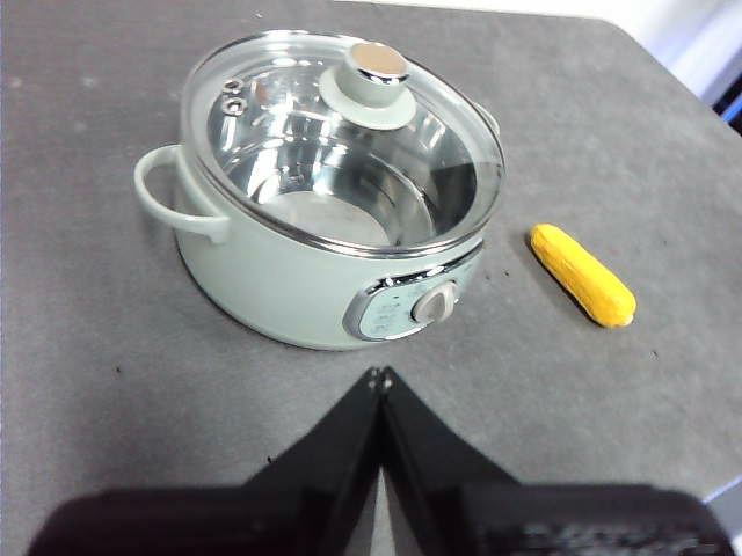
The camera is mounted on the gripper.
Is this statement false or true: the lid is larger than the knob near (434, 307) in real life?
True
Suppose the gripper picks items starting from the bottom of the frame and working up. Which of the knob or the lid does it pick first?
The knob
